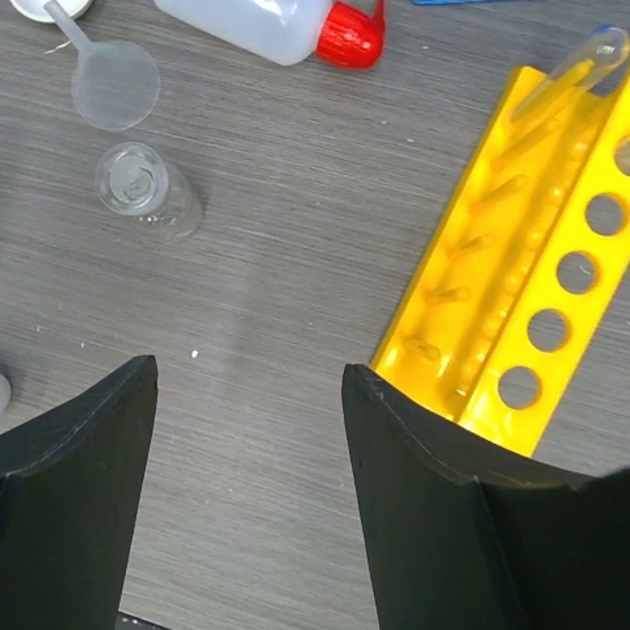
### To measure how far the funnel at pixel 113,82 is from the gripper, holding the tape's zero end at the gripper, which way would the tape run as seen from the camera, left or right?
left

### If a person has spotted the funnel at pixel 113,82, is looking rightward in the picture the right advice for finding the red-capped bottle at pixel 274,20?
yes

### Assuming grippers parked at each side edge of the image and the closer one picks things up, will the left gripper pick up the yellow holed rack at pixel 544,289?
no

